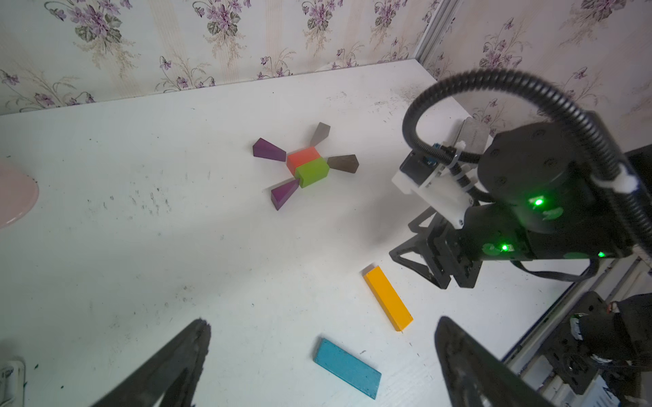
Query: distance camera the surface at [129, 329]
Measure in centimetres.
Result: Approx. 29.0 centimetres
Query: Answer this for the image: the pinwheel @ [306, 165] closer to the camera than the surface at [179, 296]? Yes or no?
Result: No
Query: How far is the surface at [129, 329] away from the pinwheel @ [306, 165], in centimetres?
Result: Approx. 33.6 centimetres
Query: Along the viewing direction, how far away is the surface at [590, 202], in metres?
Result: Approx. 0.145 metres
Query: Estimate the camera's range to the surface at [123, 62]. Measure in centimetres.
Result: Approx. 44.1 centimetres
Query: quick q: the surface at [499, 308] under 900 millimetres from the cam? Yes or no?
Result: Yes
